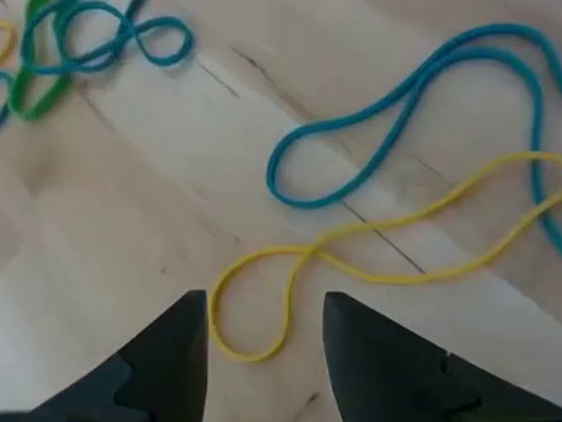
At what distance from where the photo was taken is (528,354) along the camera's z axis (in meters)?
0.125

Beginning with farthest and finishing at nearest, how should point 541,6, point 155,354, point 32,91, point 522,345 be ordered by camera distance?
point 32,91
point 541,6
point 522,345
point 155,354

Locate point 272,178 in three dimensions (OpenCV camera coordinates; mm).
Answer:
(-3, -11, 158)

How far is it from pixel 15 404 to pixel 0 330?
0.099 feet

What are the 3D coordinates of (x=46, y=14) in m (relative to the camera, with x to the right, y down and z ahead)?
(-0.109, -0.092, 0.215)

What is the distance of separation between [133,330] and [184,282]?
0.98 inches

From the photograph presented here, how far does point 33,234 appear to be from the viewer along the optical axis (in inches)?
7.32

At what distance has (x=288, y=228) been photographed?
15.3 cm

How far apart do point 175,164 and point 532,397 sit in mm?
135

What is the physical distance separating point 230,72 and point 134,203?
0.194 ft

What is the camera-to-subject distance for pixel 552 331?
125 mm

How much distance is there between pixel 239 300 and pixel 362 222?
45mm

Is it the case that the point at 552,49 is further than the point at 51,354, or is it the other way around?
the point at 51,354

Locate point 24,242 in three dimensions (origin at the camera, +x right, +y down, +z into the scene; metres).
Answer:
(-0.105, 0.013, 0.187)

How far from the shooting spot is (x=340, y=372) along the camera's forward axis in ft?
0.313

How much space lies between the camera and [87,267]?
17.3 centimetres

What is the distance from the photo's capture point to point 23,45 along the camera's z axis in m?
0.209

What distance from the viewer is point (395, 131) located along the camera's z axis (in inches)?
5.88

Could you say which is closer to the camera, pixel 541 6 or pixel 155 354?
pixel 155 354

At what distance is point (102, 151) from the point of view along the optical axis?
0.186m

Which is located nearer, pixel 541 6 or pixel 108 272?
pixel 541 6

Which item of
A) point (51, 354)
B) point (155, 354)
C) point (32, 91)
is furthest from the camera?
point (32, 91)

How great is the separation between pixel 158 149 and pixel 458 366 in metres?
0.134
